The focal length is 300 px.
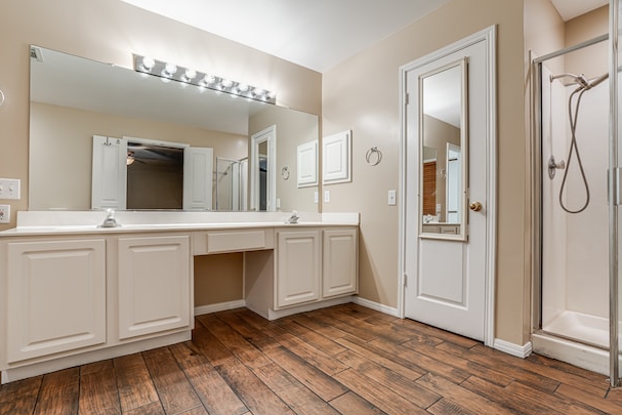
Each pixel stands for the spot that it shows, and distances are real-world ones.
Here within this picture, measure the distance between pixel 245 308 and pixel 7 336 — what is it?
162 centimetres

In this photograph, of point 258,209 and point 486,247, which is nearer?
point 486,247

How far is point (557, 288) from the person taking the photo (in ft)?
7.54

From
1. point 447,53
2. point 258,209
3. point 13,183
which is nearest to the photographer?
point 13,183

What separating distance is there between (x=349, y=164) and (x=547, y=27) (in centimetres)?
175

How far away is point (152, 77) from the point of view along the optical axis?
92.7 inches

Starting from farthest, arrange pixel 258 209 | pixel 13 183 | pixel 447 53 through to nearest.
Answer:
pixel 258 209
pixel 447 53
pixel 13 183

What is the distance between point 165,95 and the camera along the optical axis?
2.42 m

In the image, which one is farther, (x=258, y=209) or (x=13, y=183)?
(x=258, y=209)

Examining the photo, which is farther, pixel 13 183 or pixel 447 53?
pixel 447 53

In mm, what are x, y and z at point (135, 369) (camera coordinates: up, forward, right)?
(-907, 1686, -982)

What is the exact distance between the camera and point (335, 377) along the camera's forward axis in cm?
161

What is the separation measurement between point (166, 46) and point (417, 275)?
271 centimetres

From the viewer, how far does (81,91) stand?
6.88 ft

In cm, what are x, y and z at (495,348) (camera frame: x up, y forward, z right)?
(-90, 196, 117)

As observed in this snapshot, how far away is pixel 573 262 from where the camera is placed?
240 centimetres

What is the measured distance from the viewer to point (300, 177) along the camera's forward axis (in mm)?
3173

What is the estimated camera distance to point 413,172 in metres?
2.48

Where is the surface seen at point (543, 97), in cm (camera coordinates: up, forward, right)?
(72, 203, 153)

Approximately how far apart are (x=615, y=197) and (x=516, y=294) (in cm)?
75

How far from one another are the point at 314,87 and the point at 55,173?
2422mm

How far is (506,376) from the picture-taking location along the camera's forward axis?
5.35 feet

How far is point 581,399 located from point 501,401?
1.25 ft
